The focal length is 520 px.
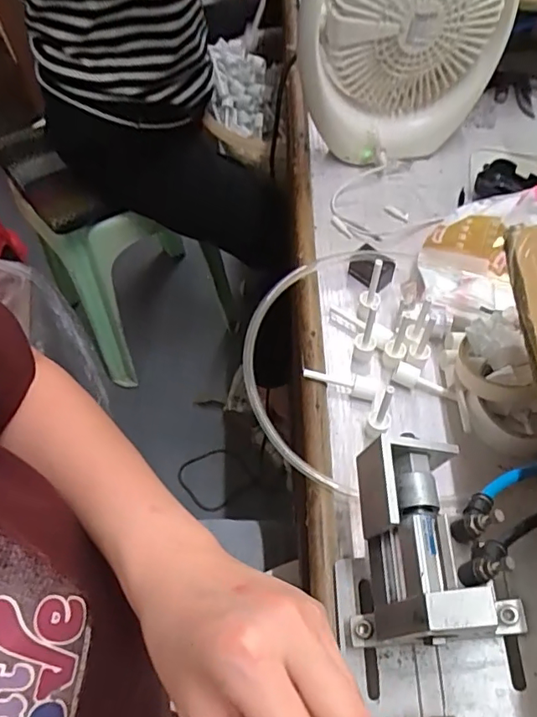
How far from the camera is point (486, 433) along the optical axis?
1.359 feet

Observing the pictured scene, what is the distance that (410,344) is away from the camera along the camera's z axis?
18.44 inches

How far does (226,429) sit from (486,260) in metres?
0.802

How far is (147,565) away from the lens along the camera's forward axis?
8.89 inches

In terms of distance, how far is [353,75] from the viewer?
1.874 feet

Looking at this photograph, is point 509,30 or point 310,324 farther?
point 509,30

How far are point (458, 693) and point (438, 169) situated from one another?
0.540 m

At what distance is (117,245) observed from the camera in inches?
41.12

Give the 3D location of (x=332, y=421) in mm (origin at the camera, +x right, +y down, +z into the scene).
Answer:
(57, 58, 439)

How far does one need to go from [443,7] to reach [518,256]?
0.909ft

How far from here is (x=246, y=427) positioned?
1171 millimetres

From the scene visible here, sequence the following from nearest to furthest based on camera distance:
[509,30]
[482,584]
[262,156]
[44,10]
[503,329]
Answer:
[482,584] < [503,329] < [509,30] < [44,10] < [262,156]

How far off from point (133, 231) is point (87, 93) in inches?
8.78

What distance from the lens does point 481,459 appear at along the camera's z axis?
1.373 feet

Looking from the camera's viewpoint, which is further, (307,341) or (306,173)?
(306,173)

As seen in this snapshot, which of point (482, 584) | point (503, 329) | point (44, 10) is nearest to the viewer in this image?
point (482, 584)

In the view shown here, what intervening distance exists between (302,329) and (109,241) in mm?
650

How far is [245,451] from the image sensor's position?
117.4 centimetres

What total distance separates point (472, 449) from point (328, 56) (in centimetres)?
39.5

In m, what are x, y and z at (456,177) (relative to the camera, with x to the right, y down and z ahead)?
(0.214, -0.189, 0.613)

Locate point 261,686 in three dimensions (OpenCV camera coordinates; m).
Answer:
(-0.002, 0.114, 0.162)

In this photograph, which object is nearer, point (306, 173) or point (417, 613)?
point (417, 613)

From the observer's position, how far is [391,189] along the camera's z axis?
60.8 cm
